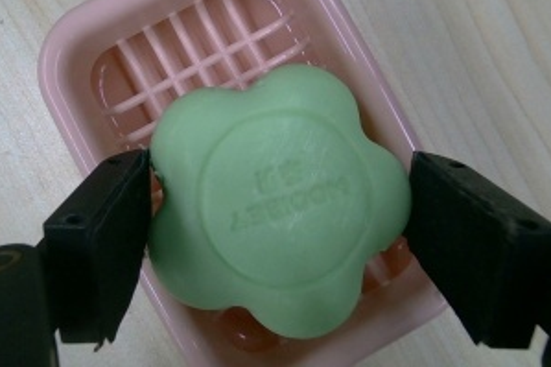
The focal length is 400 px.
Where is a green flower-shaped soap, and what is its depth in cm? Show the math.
Location: (286, 192)
Opposite edges: (165, 198), (408, 203)
Apparent span = √((408 - 165)² + (203 - 198)²) = 243 px
True span ≈ 4.8 cm
Depth = focal length × true span / apparent span = 400 × 4.8 / 243 = 7.9 cm
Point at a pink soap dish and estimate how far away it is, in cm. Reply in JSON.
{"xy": [233, 11], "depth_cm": 11.9}
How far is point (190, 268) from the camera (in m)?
0.077
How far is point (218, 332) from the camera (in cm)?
11.0
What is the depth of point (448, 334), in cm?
14.0
